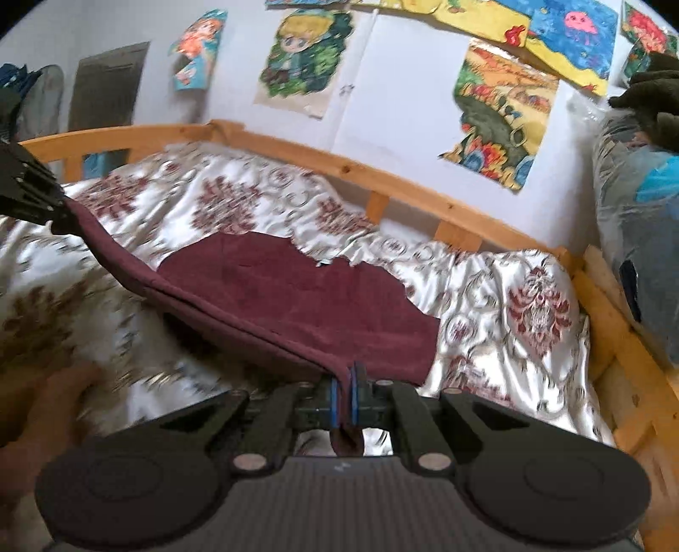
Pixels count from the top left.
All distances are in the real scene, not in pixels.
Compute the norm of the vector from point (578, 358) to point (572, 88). 66.5 centimeters
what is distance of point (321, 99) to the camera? 75.5 centimeters
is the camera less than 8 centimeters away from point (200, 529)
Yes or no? yes
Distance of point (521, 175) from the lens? 66.1 centimeters
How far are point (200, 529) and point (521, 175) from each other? 85.4 centimeters
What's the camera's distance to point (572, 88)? 50.5 centimeters
